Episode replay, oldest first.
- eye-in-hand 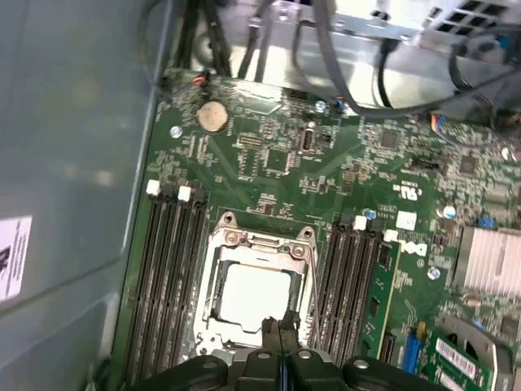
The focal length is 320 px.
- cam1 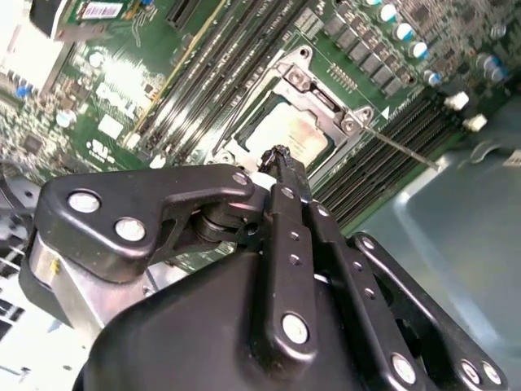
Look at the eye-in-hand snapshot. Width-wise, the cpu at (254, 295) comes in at 4.4 centimeters.
